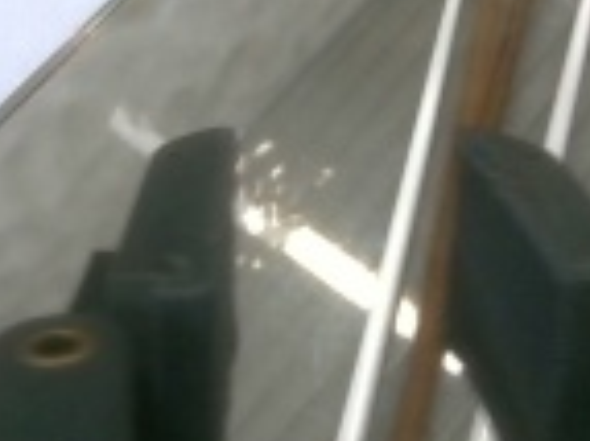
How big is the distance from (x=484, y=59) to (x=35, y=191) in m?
0.132

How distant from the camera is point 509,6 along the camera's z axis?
26.6cm

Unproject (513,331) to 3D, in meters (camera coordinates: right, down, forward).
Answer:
(0.021, 0.010, 0.087)

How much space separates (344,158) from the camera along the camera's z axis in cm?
25.6

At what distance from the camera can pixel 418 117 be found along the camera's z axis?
251mm

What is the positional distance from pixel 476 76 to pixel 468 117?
14 mm

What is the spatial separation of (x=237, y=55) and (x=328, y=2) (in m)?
0.038

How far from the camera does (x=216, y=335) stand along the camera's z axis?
0.078 m

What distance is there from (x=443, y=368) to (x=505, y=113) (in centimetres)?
7.5

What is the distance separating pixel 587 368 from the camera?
0.078 metres

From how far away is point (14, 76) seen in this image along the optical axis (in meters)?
0.303

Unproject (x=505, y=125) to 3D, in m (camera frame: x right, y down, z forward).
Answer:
(0.058, -0.027, 0.249)

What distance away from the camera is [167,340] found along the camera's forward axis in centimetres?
7.5

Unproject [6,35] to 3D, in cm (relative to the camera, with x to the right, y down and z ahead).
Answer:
(-10.3, -6.6, 31.3)

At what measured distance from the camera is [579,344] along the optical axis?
7.7cm

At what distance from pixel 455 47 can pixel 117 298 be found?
0.206 m

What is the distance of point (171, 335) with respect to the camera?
0.247ft
